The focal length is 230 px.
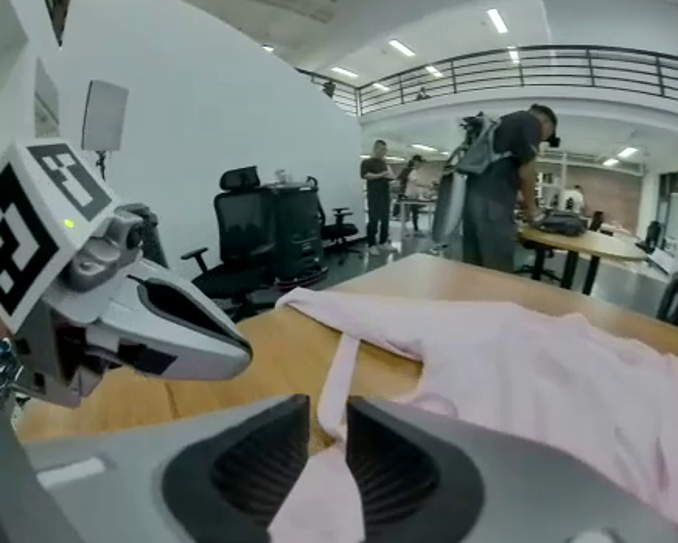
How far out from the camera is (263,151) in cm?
255.1

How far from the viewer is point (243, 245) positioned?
5.658ft

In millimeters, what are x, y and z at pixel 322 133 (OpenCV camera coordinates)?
(-224, -2059, 3215)

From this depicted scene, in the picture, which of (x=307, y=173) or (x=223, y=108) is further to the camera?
(x=307, y=173)

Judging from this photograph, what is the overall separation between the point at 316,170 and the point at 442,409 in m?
3.434

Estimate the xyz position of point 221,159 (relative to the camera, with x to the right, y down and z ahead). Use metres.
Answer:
(-1.228, -1.203, 2.198)

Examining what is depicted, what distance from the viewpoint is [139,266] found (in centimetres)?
14.0

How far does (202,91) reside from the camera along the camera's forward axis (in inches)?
74.41

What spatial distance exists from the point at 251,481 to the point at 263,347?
28.9 centimetres

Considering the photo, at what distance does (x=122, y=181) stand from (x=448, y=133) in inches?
213.41

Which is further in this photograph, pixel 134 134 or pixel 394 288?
pixel 134 134

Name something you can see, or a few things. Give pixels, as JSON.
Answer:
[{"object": "strap", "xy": [316, 506]}]

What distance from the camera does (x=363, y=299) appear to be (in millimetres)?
462

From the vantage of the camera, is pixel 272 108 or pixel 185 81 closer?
pixel 185 81

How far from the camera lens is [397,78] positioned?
15.440 ft

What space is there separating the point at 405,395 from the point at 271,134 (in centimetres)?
310.4

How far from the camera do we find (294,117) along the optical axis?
9.193ft

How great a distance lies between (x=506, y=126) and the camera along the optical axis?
997 mm
